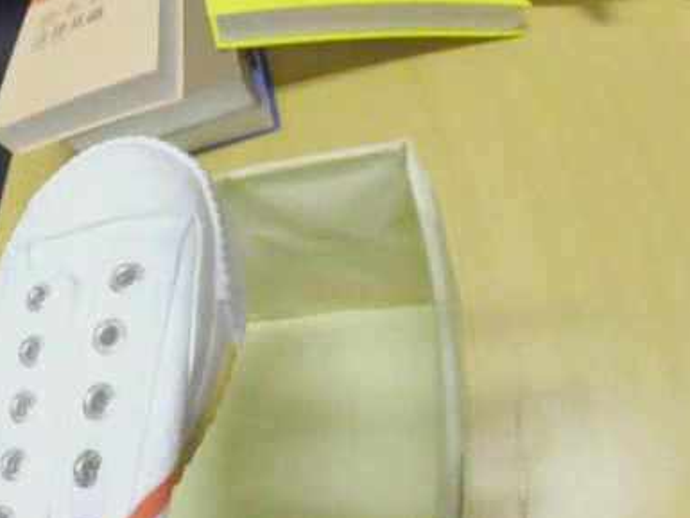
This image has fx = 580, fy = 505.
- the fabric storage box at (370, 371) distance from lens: 34.4cm
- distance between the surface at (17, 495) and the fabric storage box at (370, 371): 25.3cm
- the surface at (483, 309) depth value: 36.0cm
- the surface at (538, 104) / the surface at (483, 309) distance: 19.9cm
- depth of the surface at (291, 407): 34.3cm
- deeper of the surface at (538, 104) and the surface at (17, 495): The surface at (538, 104)
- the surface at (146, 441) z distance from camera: 11.1cm
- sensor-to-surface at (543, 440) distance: 31.2cm
